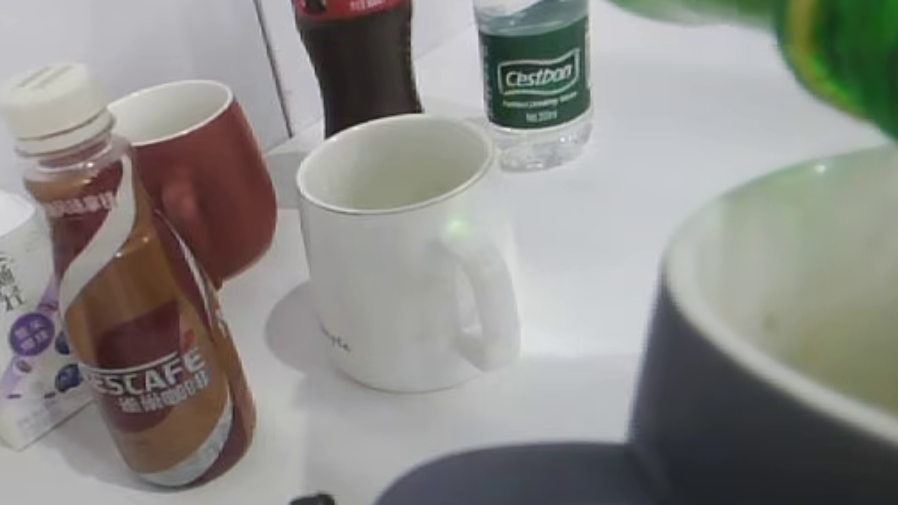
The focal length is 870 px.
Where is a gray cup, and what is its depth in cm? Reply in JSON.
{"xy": [795, 480], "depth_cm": 7.1}
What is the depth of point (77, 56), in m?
0.472
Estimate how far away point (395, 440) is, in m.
0.345
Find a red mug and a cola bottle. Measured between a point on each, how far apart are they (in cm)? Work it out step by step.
Red mug: at (198, 169), depth ~ 43.0 cm
Cola bottle: at (351, 22), depth ~ 42.4 cm
Difference across the image ~ 10.3 cm
Depth difference = 43.0 - 42.4 = 0.6 cm
Distance = sqrt(difference across the image**2 + depth difference**2) = sqrt(10.3**2 + 0.6**2) = 10.3 cm
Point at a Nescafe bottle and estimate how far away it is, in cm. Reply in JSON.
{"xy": [136, 313], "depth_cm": 30.2}
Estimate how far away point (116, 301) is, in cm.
29.9
